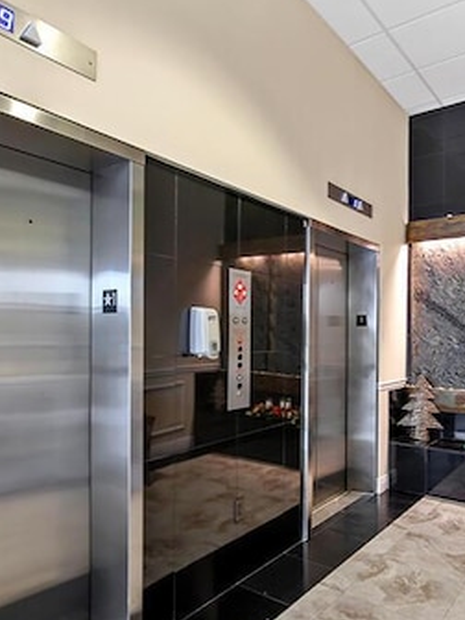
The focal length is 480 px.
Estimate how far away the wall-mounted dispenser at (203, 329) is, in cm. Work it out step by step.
Opposite edges: (204, 306), (202, 358)
Real span ≈ 29.1 cm
Span in the image = √((204 − 202)² + (358 − 306)²) = 52 px
Depth = focal length × real span ÷ span in the image = 480 × 29.1 ÷ 52 = 268.6 cm
